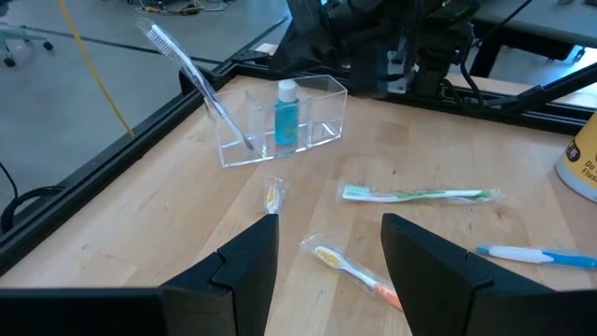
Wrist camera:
**Question:** Give me the side offset to the blue white-capped tube at [286, 112], measured from the fingertips. Answer in mm. Positive means left.
**Answer:** 29

**Question:** In which direction and by how much should the end effector translate sideways to align with the white toothbrush at [187, 65] (mm)? Count left as positive.
**Answer:** 143

**Question:** How far vertically does the white toothbrush at [187, 65] sit from the gripper's forward line, in the gripper's own frame (mm)? Use signs: + is up.
**Answer:** 51

**Question:** Along the line the hand is pointing, how far ahead of the fingertips does the white toothbrush at [187, 65] lie (mm)?
**Answer:** 274

**Question:** How much further along its pointing direction must the tool tip go to reach the level of the blue white-capped tube at [286, 112] (mm)?
**Answer:** 301

